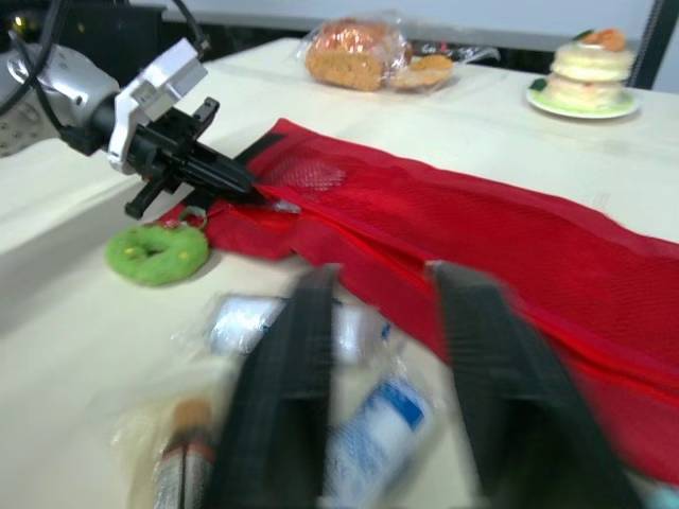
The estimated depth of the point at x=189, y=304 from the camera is 0.271 metres.
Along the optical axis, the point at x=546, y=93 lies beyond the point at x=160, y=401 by 0.295 metres.
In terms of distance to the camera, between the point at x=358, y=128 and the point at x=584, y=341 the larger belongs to the point at x=358, y=128.
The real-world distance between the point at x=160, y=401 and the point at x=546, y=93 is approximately 0.534 metres.
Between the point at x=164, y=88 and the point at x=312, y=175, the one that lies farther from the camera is the point at x=312, y=175.
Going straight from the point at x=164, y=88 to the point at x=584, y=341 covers 0.303 metres.
